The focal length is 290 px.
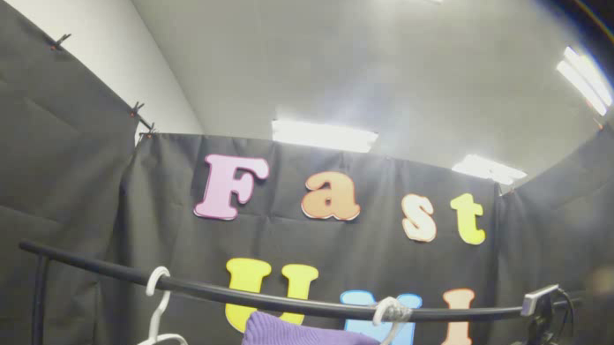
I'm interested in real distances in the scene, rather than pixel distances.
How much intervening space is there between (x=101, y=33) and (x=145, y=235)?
1.289 metres

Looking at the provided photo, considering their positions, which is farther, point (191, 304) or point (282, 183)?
point (282, 183)

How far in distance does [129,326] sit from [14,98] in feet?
3.119

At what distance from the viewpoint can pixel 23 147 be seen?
0.523m

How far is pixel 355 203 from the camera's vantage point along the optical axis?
3.751 feet

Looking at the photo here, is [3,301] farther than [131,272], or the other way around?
[3,301]

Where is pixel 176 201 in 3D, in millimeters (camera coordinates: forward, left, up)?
(1007, 504, -122)

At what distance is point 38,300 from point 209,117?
10.081 ft

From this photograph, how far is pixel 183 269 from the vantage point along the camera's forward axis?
0.835 m

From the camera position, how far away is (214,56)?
2.111m

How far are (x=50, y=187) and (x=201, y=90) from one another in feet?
7.169

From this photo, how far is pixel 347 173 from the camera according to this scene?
123.5cm

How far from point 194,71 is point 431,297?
8.290 ft

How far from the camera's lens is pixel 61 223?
629 mm

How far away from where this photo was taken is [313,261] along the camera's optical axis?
96.5 centimetres

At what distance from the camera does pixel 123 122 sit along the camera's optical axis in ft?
3.557

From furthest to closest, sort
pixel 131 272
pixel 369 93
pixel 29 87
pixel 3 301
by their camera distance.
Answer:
1. pixel 369 93
2. pixel 29 87
3. pixel 3 301
4. pixel 131 272

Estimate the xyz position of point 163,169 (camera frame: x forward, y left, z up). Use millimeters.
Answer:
(1083, 598, 27)

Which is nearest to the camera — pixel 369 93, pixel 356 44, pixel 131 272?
pixel 131 272

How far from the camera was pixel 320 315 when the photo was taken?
0.272m

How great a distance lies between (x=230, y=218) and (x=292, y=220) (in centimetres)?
23.6

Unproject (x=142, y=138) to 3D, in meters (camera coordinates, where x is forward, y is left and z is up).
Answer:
(1.204, 0.780, 0.222)
